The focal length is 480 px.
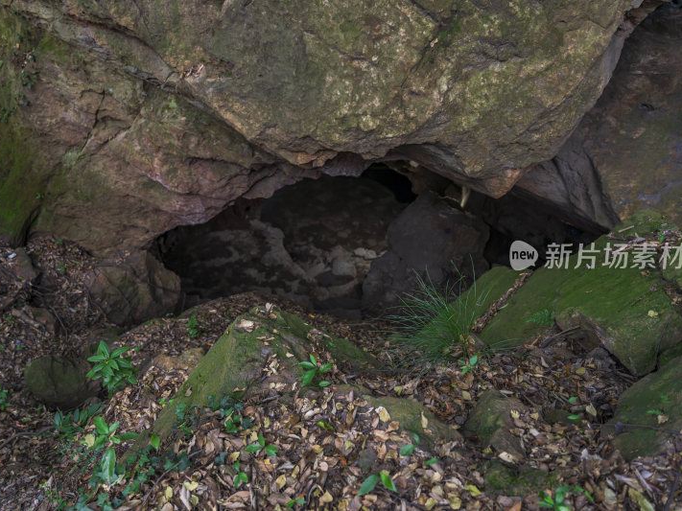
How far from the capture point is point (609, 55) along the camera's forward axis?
393 centimetres

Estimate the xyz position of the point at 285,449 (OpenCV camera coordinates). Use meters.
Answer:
(-0.25, 0.86, 2.13)

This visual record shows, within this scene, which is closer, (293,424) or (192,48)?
(293,424)

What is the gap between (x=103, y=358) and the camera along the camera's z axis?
2527mm

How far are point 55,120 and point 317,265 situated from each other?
14.7ft

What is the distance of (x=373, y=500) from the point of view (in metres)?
1.87

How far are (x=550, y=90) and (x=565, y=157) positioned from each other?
181 centimetres

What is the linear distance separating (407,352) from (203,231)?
235 inches

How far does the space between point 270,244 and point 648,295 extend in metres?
6.36

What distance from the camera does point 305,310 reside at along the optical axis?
5826 millimetres

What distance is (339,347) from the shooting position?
2.97m

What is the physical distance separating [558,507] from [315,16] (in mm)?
3192

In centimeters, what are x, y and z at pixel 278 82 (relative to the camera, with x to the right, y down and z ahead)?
(-48, -132, 365)

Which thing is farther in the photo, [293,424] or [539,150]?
[539,150]

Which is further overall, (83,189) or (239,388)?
(83,189)

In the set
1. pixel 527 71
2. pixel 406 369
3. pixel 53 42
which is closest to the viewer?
pixel 406 369

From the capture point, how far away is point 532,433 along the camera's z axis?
2124 mm

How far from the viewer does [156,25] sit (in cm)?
355

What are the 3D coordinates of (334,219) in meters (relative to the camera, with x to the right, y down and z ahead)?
(-0.13, -0.69, 9.12)

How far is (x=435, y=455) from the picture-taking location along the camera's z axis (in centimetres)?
201

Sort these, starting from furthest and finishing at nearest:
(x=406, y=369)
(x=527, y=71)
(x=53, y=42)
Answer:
(x=53, y=42), (x=527, y=71), (x=406, y=369)

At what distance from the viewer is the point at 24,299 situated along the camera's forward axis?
4.84 m

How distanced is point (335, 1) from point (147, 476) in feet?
10.0
